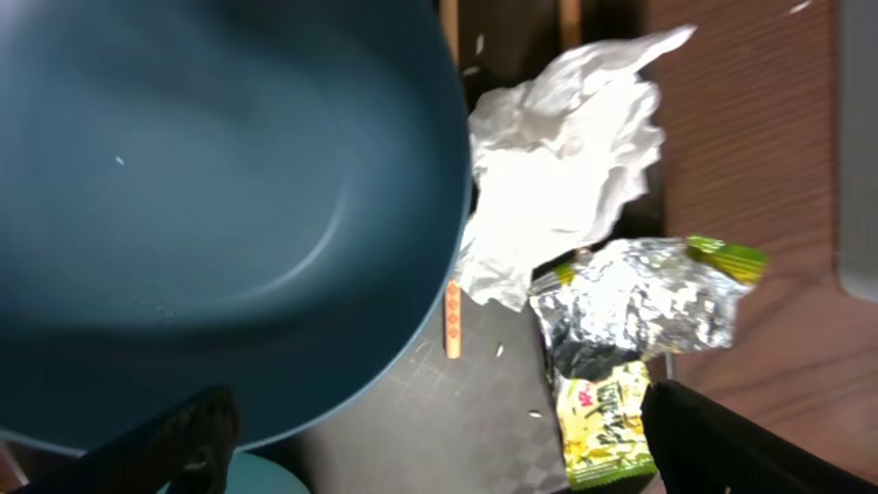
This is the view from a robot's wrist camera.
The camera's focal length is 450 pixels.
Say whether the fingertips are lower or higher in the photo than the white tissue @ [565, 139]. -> lower
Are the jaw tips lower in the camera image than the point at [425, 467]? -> no
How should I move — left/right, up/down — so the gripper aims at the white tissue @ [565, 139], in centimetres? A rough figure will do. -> 5 cm right / 3 cm up
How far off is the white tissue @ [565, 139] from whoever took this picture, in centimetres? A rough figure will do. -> 18 cm
